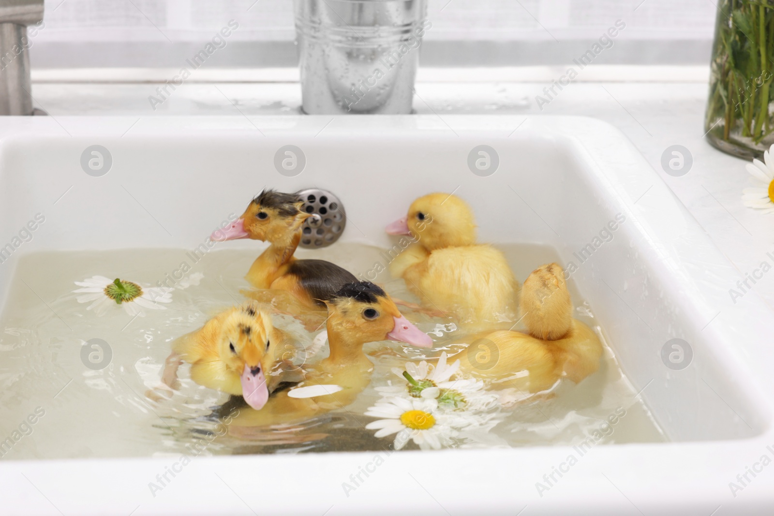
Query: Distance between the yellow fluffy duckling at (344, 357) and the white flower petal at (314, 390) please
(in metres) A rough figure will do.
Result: About 0.04 meters apart.
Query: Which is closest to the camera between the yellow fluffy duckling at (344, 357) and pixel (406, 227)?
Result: Closer: the yellow fluffy duckling at (344, 357)
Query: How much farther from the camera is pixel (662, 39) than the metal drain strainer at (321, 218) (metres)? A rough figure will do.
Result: 0.24 meters, approximately.
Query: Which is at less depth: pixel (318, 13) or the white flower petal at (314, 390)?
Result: The white flower petal at (314, 390) is nearer.
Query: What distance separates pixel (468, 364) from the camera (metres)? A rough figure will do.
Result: Looks like 0.79 meters.
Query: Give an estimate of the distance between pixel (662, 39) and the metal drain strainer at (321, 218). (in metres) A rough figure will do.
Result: I'd say 0.48 meters.
